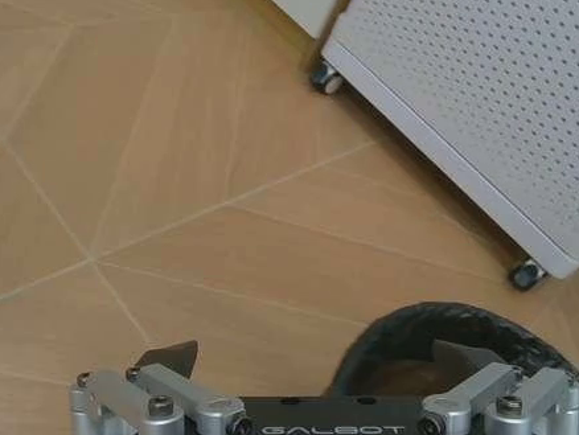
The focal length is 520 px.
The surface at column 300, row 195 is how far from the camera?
around 782 mm

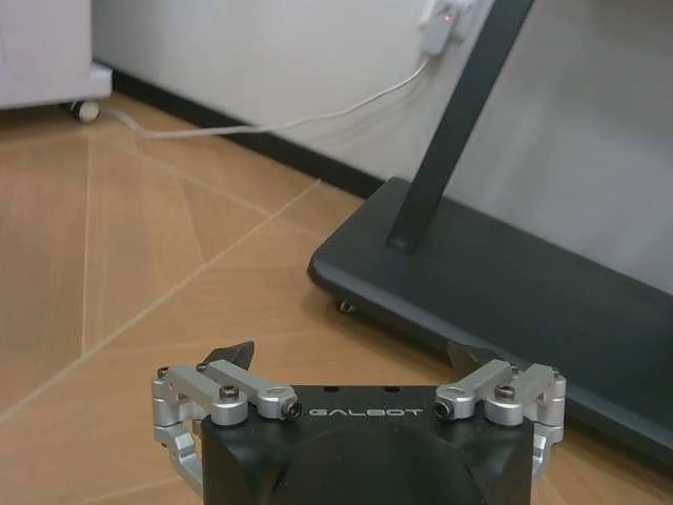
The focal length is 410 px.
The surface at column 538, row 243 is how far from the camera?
around 763 mm

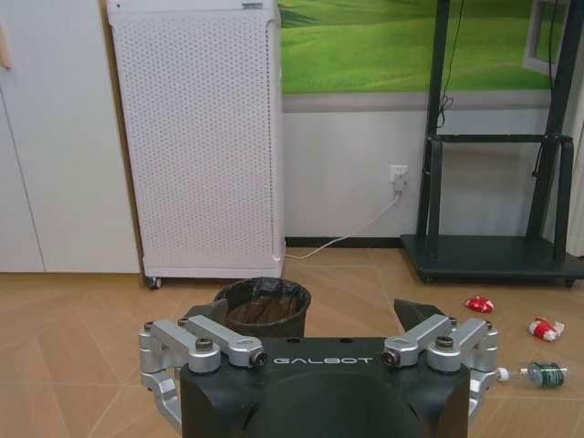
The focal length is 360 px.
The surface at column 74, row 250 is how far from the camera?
around 1454 mm

